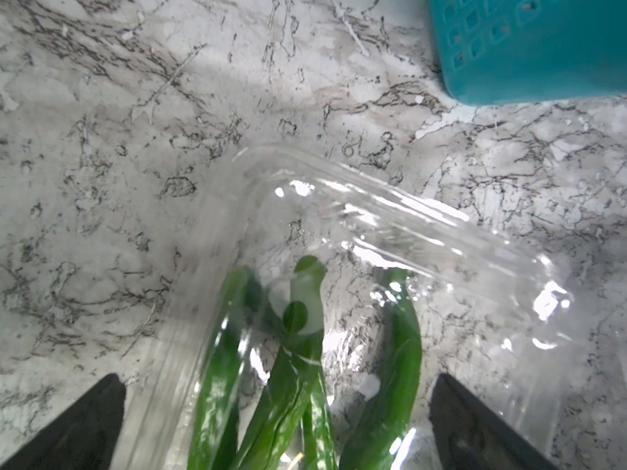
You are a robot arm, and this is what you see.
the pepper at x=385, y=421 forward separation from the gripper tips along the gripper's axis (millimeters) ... 23
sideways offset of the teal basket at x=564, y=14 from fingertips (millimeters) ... 92 to the right
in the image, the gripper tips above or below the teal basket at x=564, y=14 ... below
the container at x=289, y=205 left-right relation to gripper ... right
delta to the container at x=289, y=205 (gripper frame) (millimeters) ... 10 to the right, 24 up, 71 forward
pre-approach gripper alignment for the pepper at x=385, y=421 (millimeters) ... 53 to the right, 55 down
